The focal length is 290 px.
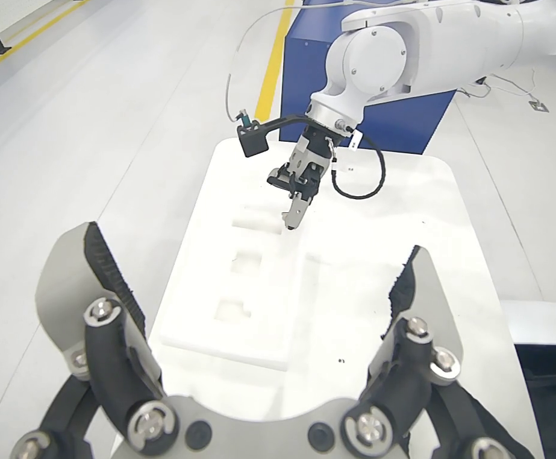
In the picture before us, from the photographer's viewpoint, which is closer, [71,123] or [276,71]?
[71,123]

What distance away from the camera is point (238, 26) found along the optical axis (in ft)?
8.89

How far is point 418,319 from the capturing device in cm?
8.9

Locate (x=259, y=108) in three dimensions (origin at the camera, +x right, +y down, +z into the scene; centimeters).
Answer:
(-12.1, -81.3, 193.4)

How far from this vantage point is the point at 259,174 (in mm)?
691

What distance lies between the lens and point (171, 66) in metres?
2.23

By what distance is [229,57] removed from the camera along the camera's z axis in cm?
233.7

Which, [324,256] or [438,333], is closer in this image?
[438,333]

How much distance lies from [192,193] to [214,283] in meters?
1.07

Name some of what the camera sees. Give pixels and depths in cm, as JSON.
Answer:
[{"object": "blue cabinet", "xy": [400, 123], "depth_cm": 74.7}]

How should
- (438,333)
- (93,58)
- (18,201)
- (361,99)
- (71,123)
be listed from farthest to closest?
(93,58) > (71,123) > (18,201) > (361,99) > (438,333)

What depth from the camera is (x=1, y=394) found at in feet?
2.96

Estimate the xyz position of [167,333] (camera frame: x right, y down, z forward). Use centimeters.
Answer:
(-16.9, 15.8, 42.6)

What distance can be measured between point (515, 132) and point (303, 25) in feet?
6.40

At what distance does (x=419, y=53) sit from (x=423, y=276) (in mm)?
351

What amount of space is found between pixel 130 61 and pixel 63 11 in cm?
181.7

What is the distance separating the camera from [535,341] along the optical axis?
2.385 ft

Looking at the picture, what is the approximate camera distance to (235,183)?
2.184 feet
